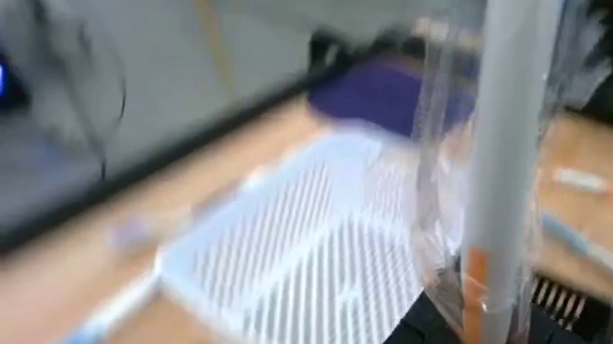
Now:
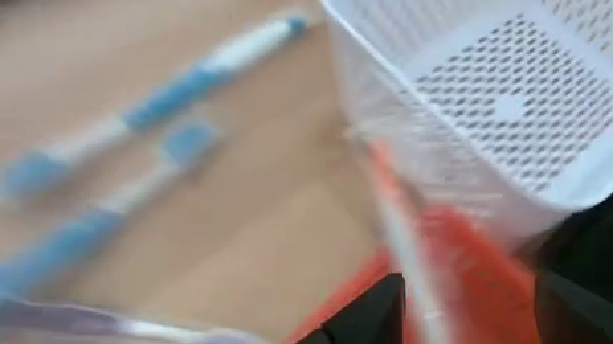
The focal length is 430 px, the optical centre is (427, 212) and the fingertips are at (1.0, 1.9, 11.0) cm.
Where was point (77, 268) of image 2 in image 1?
out of view
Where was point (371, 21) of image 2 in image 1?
[206, 274]
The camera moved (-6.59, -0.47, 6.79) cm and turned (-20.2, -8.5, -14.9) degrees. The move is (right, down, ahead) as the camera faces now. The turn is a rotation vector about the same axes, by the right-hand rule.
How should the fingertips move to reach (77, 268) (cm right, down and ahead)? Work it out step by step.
In image 1: out of view, so can't triangulate
Depth by eye: about 19.3 cm
Right of the camera: about -15.9 cm
Down from the camera: about 2.6 cm
From the fingertips = (right, down, depth) - fingertips = (-15.9, 2.6, 19.3) - (1.0, 1.9, 11.0) = (-16.9, 0.7, 8.3) cm
Would closing now pinch that exact spot? no
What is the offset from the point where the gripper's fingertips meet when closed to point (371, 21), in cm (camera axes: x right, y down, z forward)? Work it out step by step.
In image 1: (206, 274)
Lens distortion: small
Corrected for the turn = (206, 274) rotated by (20.2, 8.5, 14.9) degrees = (287, 73)
Shift in x = 287 - 371 = -84 px
Pixels from centre = 287 - 427 = -140 px
Depth = (focal length * move right - pixels from centre * move ahead) / shift = (430 * (-6.59) - (-140) * 6.79) / (-84) = (-2833.7 - (-950.6)) / (-84) = -1883.1 / (-84) = 22.4 cm
Right of the camera = (x - centre x) * depth / focal length = (371 - 427) * 22.4 / 430 = -2.9 cm
Down from the camera = (y - centre y) * depth / focal length = (21 - 212) * 22.4 / 430 = -9.9 cm
From the fingertips = (right, down, depth) - fingertips = (-2.9, -9.9, 22.4) - (1.0, 1.9, 11.0) = (-3.9, -11.8, 11.4) cm
Would closing now pinch that exact spot? no
